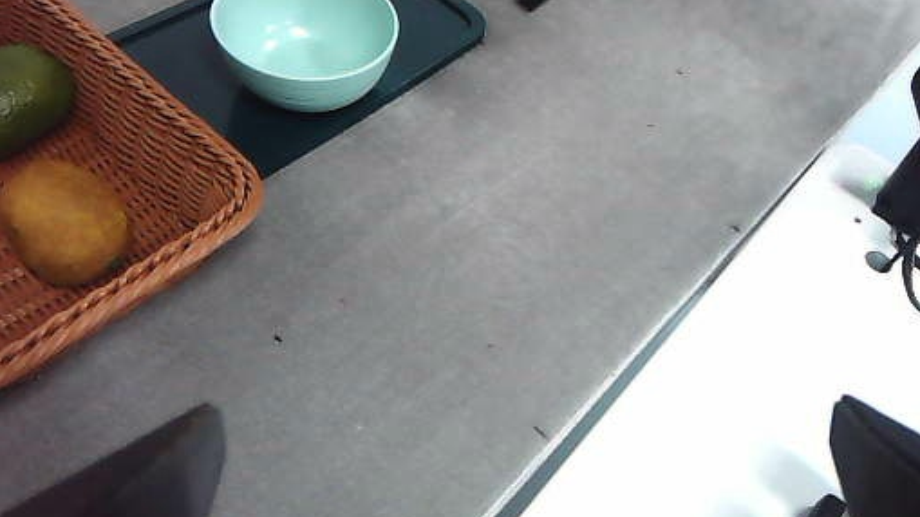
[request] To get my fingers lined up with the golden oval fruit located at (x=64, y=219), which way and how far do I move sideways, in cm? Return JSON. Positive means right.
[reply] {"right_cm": -24.0}
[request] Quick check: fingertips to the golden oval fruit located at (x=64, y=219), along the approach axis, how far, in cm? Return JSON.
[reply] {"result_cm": 29.3}
